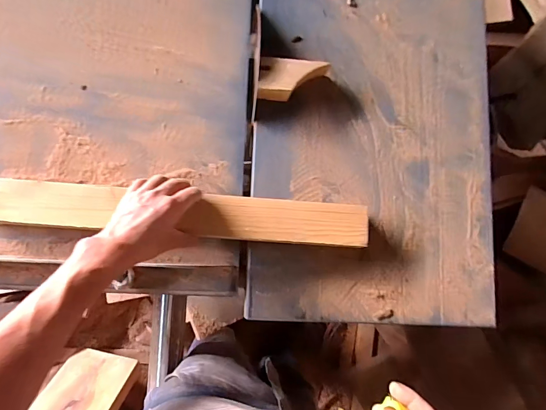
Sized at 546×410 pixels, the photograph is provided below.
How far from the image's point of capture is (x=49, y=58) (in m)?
0.537

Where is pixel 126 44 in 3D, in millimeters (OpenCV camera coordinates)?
(-236, -258, 561)

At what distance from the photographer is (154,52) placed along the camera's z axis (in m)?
0.568

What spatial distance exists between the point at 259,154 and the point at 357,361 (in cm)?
92.6

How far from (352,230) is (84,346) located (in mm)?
1006

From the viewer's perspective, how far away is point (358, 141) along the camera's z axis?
60.6cm

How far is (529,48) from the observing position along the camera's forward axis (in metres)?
0.911

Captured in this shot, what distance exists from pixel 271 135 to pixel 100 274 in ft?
1.098

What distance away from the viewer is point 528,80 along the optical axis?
0.902m

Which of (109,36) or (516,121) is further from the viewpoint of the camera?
(516,121)

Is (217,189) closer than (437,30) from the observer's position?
Yes

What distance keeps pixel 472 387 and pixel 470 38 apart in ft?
2.783

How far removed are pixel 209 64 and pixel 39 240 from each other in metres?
0.375

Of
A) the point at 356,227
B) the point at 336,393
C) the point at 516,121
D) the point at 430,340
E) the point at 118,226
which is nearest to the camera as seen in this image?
the point at 118,226

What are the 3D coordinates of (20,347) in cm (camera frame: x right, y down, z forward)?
(-22.9, 12.9, 30.8)

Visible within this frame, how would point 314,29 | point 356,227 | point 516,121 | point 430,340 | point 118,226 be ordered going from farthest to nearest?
1. point 430,340
2. point 516,121
3. point 314,29
4. point 356,227
5. point 118,226

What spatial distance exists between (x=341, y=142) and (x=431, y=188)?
167mm

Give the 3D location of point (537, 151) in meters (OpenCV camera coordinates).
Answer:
(0.787, -0.159, 1.138)

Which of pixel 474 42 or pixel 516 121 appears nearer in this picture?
pixel 474 42

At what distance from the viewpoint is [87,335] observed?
1.116 meters

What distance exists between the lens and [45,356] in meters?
0.335

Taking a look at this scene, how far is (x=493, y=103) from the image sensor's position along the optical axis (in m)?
0.820

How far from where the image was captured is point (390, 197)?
598 millimetres
